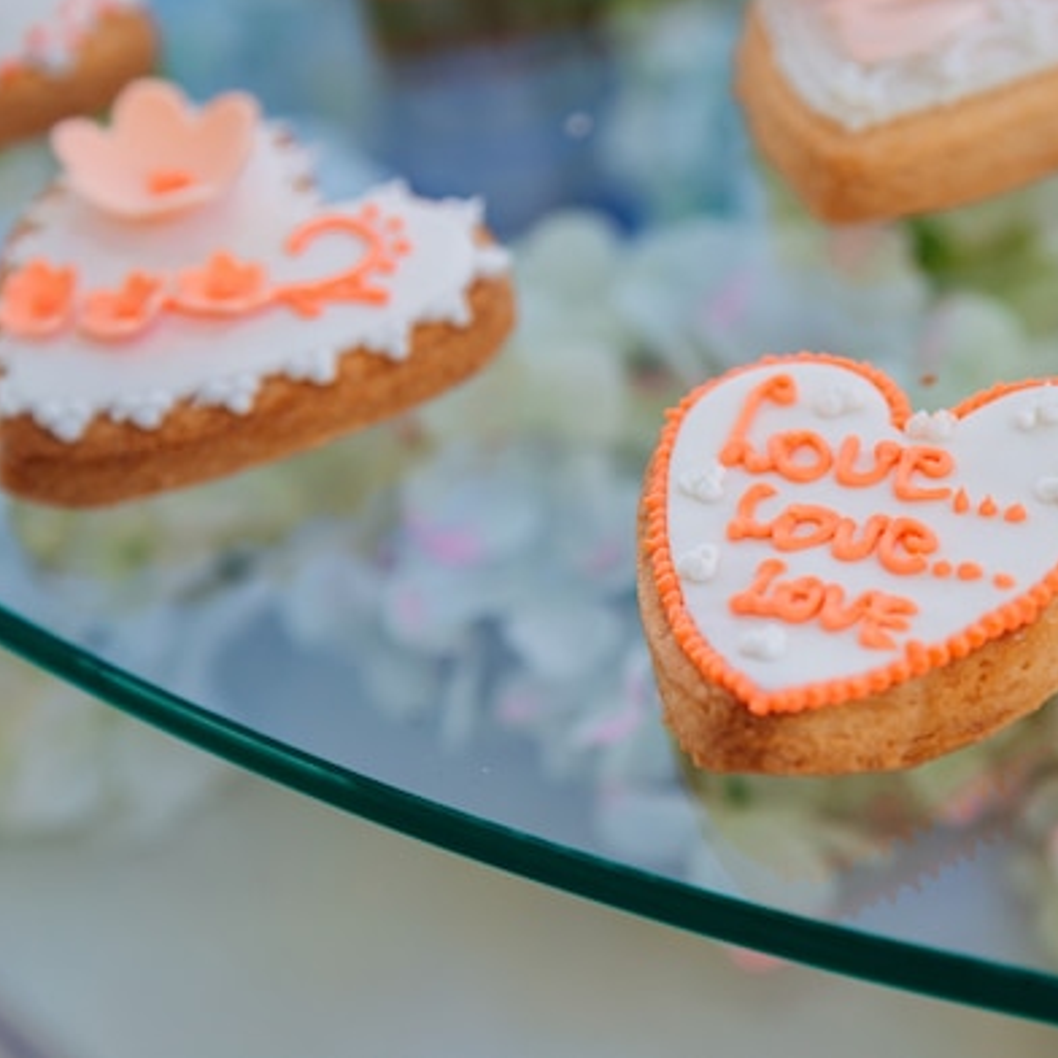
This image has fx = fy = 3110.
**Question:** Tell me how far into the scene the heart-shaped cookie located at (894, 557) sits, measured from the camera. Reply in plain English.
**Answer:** Roughly 14.2 inches.

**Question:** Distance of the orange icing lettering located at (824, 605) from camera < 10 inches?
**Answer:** No

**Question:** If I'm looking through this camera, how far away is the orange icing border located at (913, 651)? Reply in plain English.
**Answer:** It's roughly 13.9 inches from the lens.

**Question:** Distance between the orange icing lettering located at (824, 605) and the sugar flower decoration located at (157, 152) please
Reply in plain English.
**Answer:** The distance is about 5.2 inches.

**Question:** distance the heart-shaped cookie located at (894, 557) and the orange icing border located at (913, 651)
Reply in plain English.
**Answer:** 0.5 inches or so.

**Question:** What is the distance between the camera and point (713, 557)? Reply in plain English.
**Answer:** 14.3 inches.

